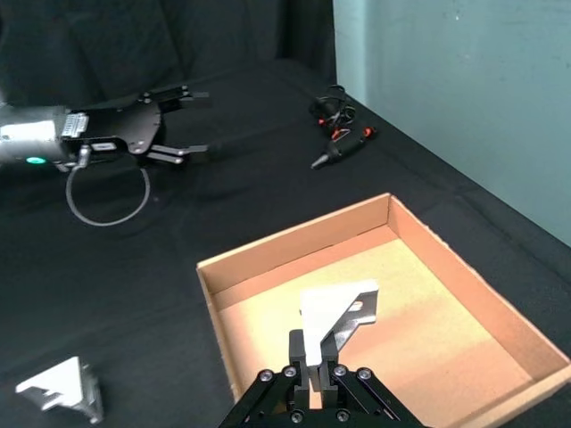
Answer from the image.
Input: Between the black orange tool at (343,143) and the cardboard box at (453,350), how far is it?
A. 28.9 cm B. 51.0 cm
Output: A
